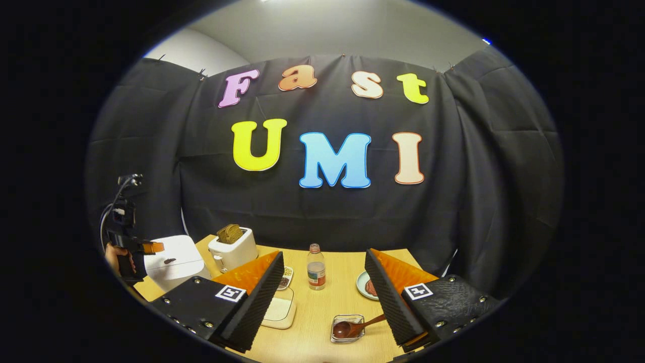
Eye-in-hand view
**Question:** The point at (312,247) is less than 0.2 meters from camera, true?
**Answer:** no

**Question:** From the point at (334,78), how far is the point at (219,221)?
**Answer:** ~1230 millimeters

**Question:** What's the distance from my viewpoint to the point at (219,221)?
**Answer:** ~838 millimeters

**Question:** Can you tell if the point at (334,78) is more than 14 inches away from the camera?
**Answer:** yes

